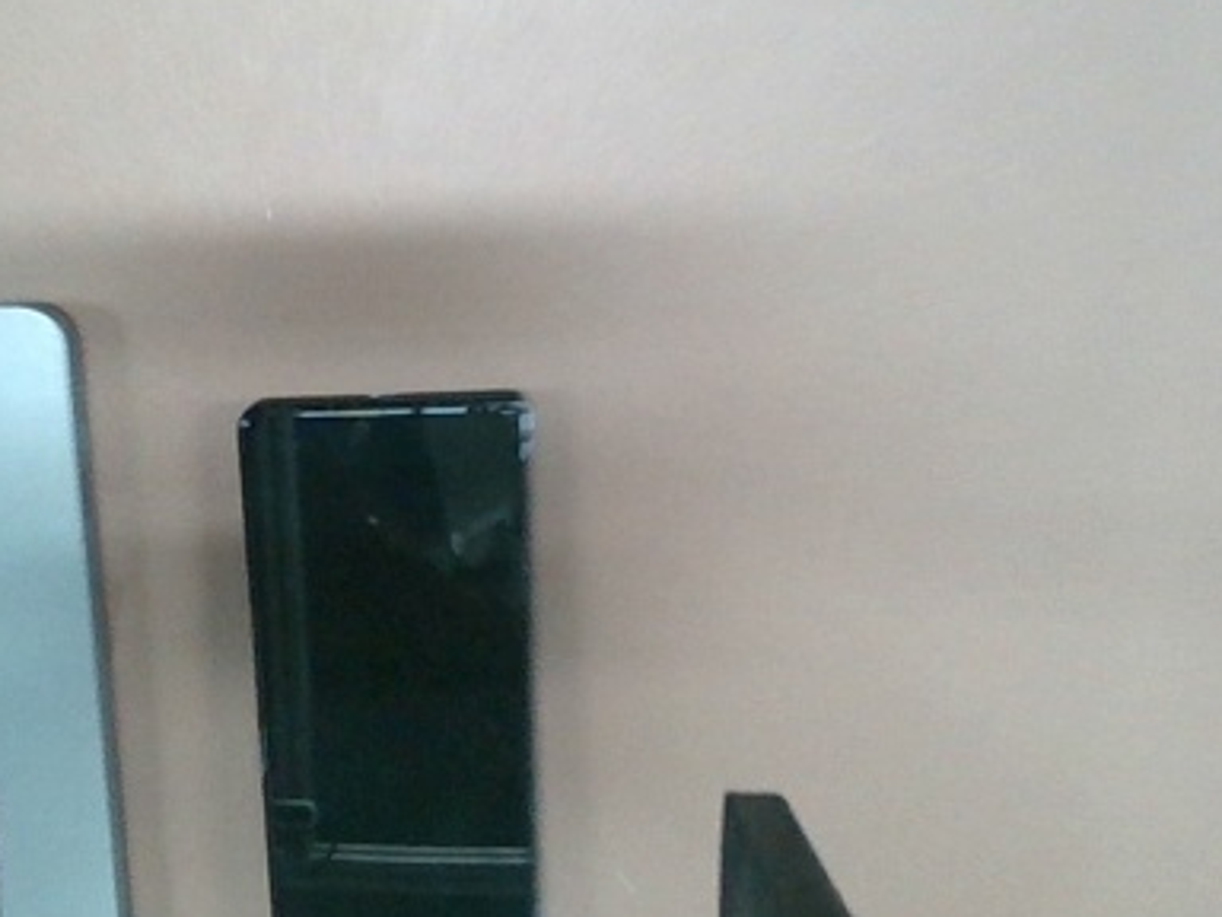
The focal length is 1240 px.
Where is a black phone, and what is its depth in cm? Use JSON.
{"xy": [386, 507], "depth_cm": 29.5}
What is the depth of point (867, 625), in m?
0.309
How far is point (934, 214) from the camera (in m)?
0.288
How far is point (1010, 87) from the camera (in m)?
0.282
